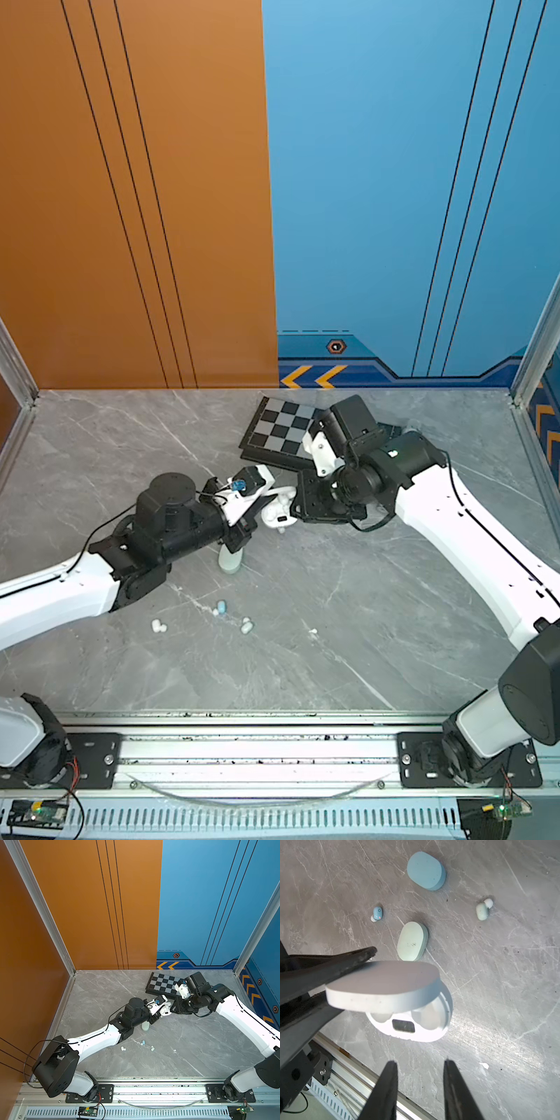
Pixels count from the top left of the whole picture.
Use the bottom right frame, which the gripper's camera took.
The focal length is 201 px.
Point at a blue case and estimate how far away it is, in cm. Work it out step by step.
Position in the image: (426, 870)
Edge pixels: (409, 859), (444, 883)
Size in pixels = √((444 − 409)² + (883 − 859)²) = 42 px
Real size ≈ 6.2 cm
Distance from the camera = focal length × real size ÷ size in pixels = 201 × 6.2 ÷ 42 = 29.7 cm
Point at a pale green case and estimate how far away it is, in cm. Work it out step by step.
Position in the image: (413, 941)
Edge pixels: (399, 938), (426, 945)
Size in pixels = √((426 − 399)² + (945 − 938)²) = 28 px
Real size ≈ 4.4 cm
Distance from the camera = focal length × real size ÷ size in pixels = 201 × 4.4 ÷ 28 = 31.6 cm
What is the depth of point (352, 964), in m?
0.099
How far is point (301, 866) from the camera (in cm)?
45.3
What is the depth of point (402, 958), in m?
0.314
